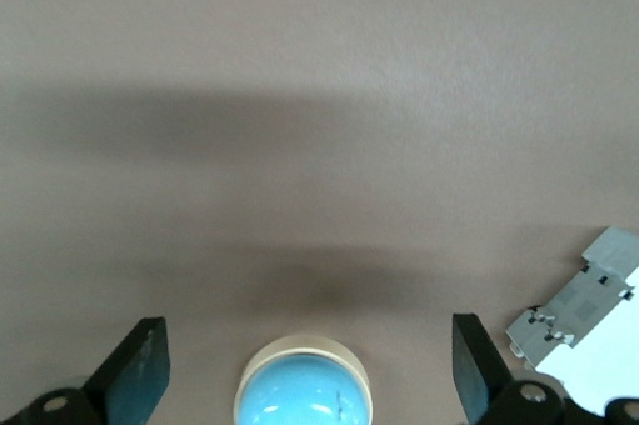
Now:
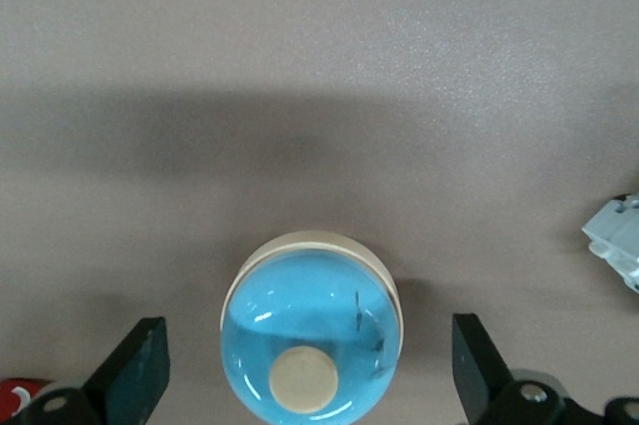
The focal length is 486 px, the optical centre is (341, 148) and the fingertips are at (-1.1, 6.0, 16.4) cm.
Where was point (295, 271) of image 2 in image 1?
[293, 373]
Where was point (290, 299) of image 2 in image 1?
[290, 395]
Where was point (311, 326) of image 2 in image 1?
[305, 416]
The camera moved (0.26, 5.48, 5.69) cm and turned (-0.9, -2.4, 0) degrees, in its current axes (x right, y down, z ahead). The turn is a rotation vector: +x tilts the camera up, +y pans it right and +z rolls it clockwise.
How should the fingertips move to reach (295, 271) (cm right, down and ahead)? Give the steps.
Same point in image 1: (293, 373)
Lens distortion: small
Without the rotation = (293, 373) rotated by (0.9, 2.4, 0) degrees = (314, 363)
Parallax in y = 363 − 271 = 92 px
Pixels from centre = 363 − 148 = 215 px
Depth = (focal length × move down − pixels from centre × move ahead) ÷ parallax = (486 × 5.48 − 215 × 5.69) ÷ 92 = (2663.28 − 1223.35) ÷ 92 = 1439.93 ÷ 92 = 15.7 cm
Right of the camera = (x − centre x) × depth ÷ focal length = (295 − 341) × 15.7 ÷ 486 = -1.5 cm
Down from the camera = (y − centre y) × depth ÷ focal length = (271 − 148) × 15.7 ÷ 486 = 4.0 cm
From the fingertips = (right, down, depth) − fingertips = (-1.5, 4.0, 15.7) − (-1.1, 6.0, 16.4) = (-0.4, -2.0, -0.7) cm
Would closing now pinch that exact spot? no
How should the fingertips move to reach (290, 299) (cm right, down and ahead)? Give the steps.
Same point in image 1: (290, 395)
Lens distortion: small
Without the rotation = (290, 395) rotated by (0.9, 2.4, 0) degrees = (311, 385)
Parallax in y = 385 − 299 = 86 px
Pixels from centre = 385 − 148 = 237 px
Depth = (focal length × move down − pixels from centre × move ahead) ÷ parallax = (486 × 5.48 − 237 × 5.69) ÷ 86 = (2663.28 − 1348.53) ÷ 86 = 1314.75 ÷ 86 = 15.3 cm
Right of the camera = (x − centre x) × depth ÷ focal length = (290 − 341) × 15.3 ÷ 486 = -1.6 cm
Down from the camera = (y − centre y) × depth ÷ focal length = (299 − 148) × 15.3 ÷ 486 = 4.8 cm
From the fingertips = (right, down, depth) − fingertips = (-1.6, 4.8, 15.3) − (-1.1, 6.0, 16.4) = (-0.5, -1.2, -1.1) cm
Would closing now pinch that exact spot? maybe
